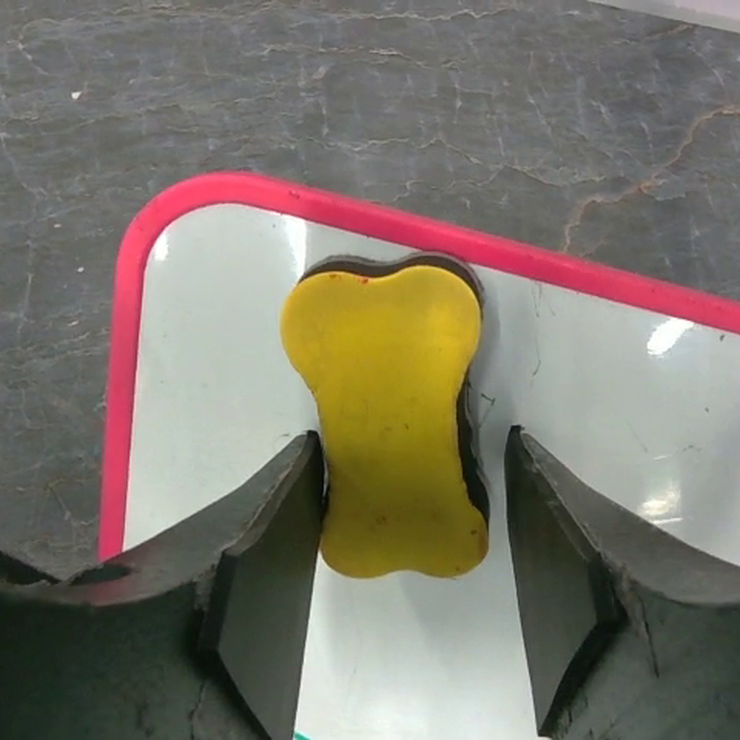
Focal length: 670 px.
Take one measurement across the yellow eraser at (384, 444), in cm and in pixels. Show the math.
Real size ≈ 6.5 cm
Opposite edges: (379, 264), (389, 572)
Apparent size = sqrt((389 - 379)^2 + (572 - 264)^2) = 308 px
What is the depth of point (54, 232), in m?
0.325
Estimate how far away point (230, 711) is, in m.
0.075
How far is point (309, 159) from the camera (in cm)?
35.4
